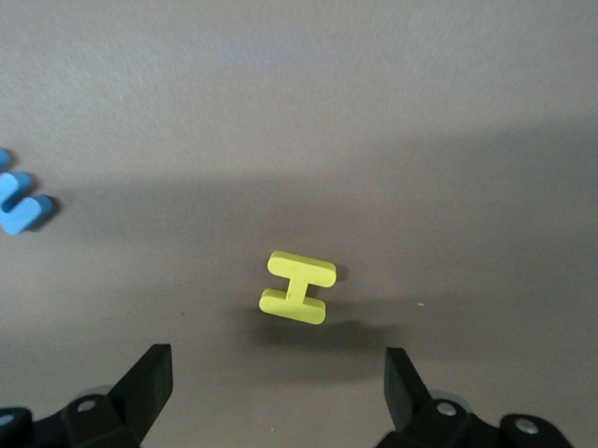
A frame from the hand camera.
Q: Is the spot at pixel 284,431 farther from the camera than the spot at pixel 324,211, or is it the other way around?
(A) the spot at pixel 284,431
(B) the spot at pixel 324,211
A: A
Q: How far is the spot at pixel 470,227 located from the spot at pixel 184,14?
(A) 15.2 cm
(B) 32.2 cm
A: A
Q: In this picture, how far from the camera is the spot at pixel 476,204?
(A) 23.5 cm
(B) 16.0 cm
(C) 50.9 cm
(D) 34.6 cm
A: B
Q: Distance, the spot at pixel 476,204 to the spot at pixel 233,45?
(A) 12.4 cm
(B) 4.3 cm
(C) 2.5 cm
(D) 7.3 cm
A: A
Q: Quick one: depth of the spot at pixel 572,57?
(A) 111.2 cm
(B) 28.2 cm
(C) 56.0 cm
(D) 14.2 cm
A: D
Q: Estimate depth: the spot at pixel 184,14.
(A) 14.5 cm
(B) 5.2 cm
(C) 8.7 cm
A: A
Q: Distance of the spot at pixel 233,45 from the lens?
(A) 14.8 cm
(B) 71.1 cm
(C) 32.4 cm
A: A
Q: How far does the camera sit from the spot at pixel 470,227?
(A) 16.3 cm
(B) 11.0 cm
A: A
